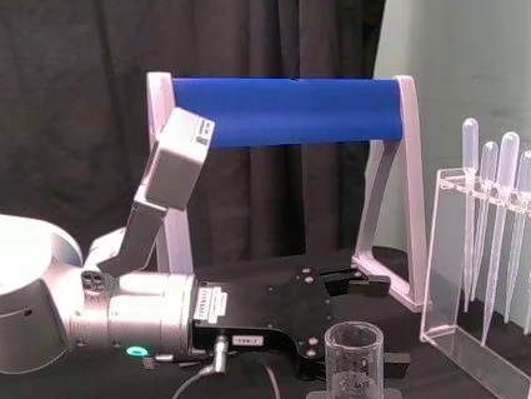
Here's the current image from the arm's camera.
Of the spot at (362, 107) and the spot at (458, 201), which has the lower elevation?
spot at (458, 201)
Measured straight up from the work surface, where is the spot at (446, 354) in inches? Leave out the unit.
0.0
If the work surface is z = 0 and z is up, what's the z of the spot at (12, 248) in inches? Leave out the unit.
6.9
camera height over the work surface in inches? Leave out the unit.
11.5
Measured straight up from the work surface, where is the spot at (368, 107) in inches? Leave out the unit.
9.6
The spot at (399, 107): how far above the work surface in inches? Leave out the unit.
9.6
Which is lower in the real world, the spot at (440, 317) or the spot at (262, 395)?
spot at (262, 395)
